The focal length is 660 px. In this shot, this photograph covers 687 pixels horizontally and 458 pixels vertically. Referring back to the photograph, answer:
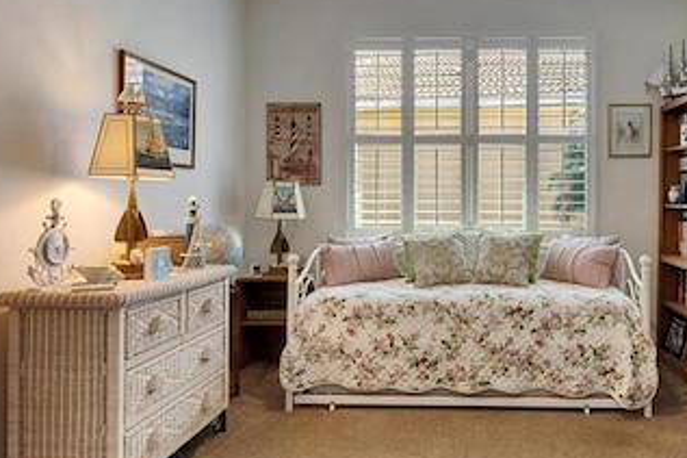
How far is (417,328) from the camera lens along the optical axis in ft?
11.7

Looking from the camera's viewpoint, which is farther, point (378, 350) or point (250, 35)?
point (250, 35)

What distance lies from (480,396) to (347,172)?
198cm

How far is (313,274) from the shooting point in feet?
14.4

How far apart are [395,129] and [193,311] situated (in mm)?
2357

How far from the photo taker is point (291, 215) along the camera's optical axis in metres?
4.58

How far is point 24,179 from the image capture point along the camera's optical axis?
8.64ft

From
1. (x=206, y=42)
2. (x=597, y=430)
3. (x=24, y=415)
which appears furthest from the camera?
(x=206, y=42)

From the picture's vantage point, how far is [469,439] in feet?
10.3

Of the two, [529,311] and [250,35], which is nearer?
[529,311]

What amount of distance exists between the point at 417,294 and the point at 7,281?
6.33ft

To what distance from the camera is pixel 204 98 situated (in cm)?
423

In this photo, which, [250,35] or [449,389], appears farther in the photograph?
[250,35]

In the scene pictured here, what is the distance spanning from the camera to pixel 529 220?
15.0ft

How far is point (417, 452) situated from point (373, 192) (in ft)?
7.26

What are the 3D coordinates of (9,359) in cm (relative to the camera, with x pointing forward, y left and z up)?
(248, 110, -43)

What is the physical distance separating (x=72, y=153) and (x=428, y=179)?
2504mm

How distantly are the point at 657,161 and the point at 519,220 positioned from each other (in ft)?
3.49

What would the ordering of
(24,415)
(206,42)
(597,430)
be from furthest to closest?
(206,42)
(597,430)
(24,415)

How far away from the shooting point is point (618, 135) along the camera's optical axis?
14.5 ft

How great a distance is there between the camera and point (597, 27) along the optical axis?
440 centimetres

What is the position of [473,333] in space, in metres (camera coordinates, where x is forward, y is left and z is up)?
(3.50, -0.71, -0.56)

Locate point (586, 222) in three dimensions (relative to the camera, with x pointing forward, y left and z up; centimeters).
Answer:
(448, -174, 4)
